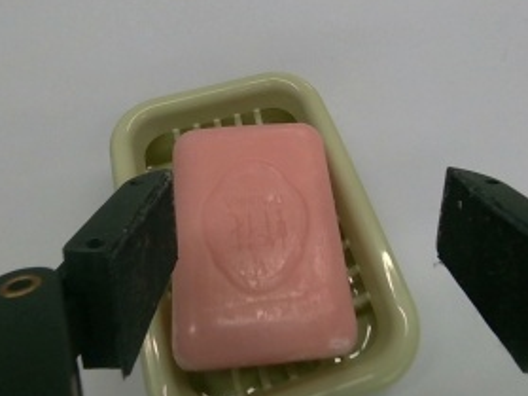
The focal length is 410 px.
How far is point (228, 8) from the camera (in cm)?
22.9
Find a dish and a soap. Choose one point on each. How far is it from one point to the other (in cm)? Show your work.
Dish: at (394, 319), depth ≈ 12.6 cm
Soap: at (260, 243), depth ≈ 12.0 cm
Gap in the image plane ≈ 4.8 cm
Depth gap = 12.6 − 12.0 = 0.6 cm
Total distance = √(gap in the image plane² + depth gap²) = √(4.8² + 0.6²) = 4.8 cm
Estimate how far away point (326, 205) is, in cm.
12.9
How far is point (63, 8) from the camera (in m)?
0.228
